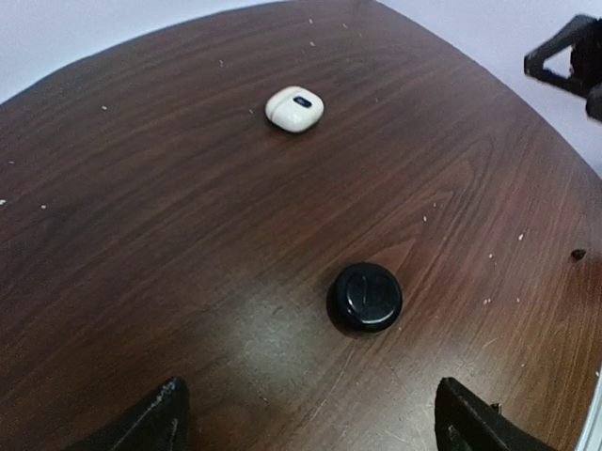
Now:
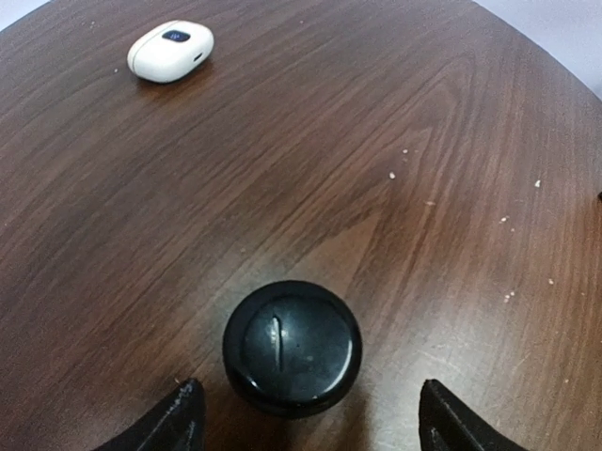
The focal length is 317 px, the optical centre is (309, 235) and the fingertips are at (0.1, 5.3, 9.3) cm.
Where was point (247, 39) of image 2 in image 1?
[342, 109]
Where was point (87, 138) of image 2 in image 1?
[238, 157]
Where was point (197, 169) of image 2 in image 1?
[315, 194]
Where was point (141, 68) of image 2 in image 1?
[278, 119]
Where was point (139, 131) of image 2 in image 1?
[276, 161]
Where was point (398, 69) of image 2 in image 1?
[438, 146]
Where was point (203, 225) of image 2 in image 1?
[319, 226]
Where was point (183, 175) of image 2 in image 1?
[307, 196]
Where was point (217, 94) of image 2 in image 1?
[324, 147]
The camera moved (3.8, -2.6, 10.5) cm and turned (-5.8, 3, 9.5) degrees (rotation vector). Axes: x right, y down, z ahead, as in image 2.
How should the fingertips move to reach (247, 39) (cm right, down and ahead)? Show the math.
Match in image 1: (342, 109)
Lens distortion: too large to triangulate
Depth by eye ≈ 19.7 cm
Right of the camera ≈ -4.4 cm
Down from the camera ≈ -14.2 cm
From the fingertips = (right, down, depth) - fingertips = (-4.4, -14.2, 19.7) - (0.1, 5.3, 9.3) = (-4.5, -19.5, 10.4) cm
Would the fingertips close on that exact spot? no
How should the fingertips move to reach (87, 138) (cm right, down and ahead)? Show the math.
Match in image 1: (238, 157)
Lens distortion: too large to triangulate
Depth by eye ≈ 14.1 cm
Right of the camera ≈ -12.3 cm
Down from the camera ≈ -5.4 cm
From the fingertips = (right, down, depth) - fingertips = (-12.3, -5.4, 14.1) - (0.1, 5.3, 9.3) = (-12.4, -10.7, 4.8) cm
Would the fingertips close on that exact spot? no
